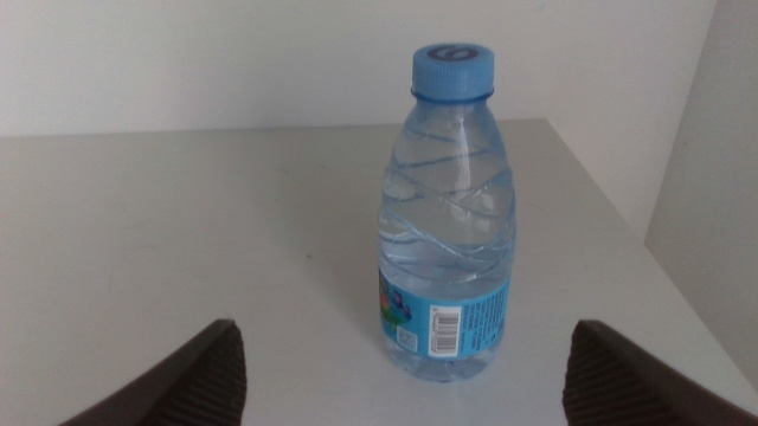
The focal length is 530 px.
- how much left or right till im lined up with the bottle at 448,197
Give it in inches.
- My estimate is 0.9 inches right.
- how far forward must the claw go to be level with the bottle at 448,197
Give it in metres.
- 0.102 metres.
